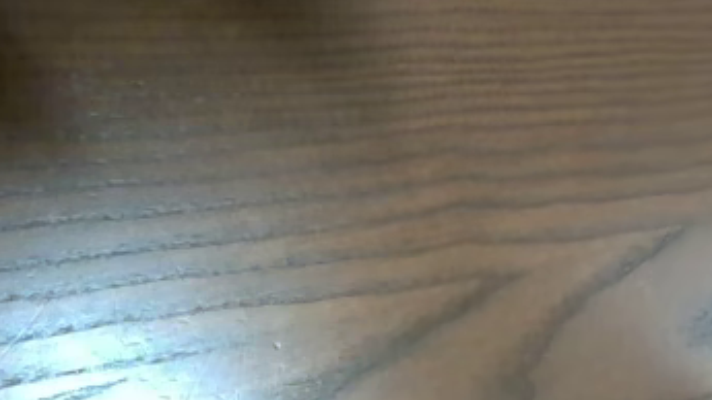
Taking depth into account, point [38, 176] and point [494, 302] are 0.130 m apart.
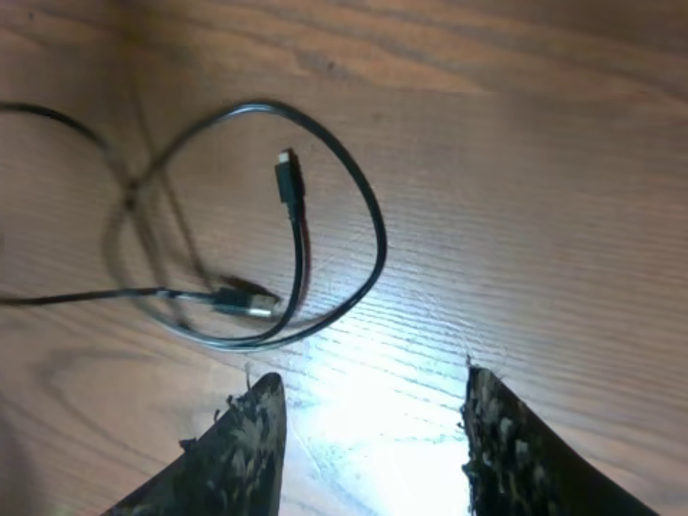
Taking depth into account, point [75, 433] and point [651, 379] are 0.371 m apart.
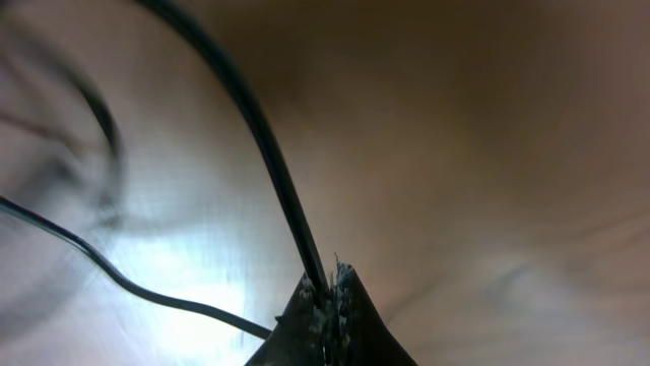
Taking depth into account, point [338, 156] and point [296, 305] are 0.116 m apart.
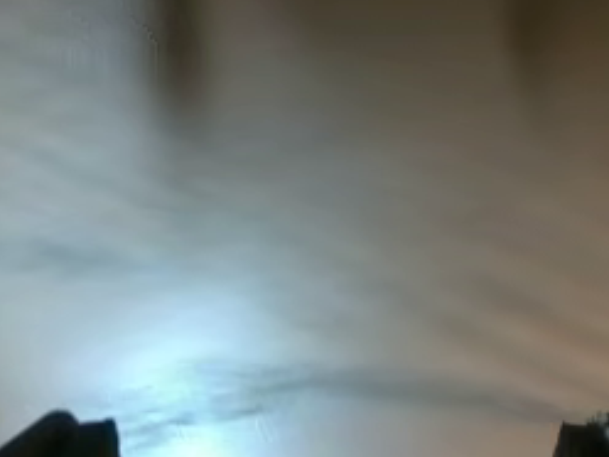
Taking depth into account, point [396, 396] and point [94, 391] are 0.058 m apart.
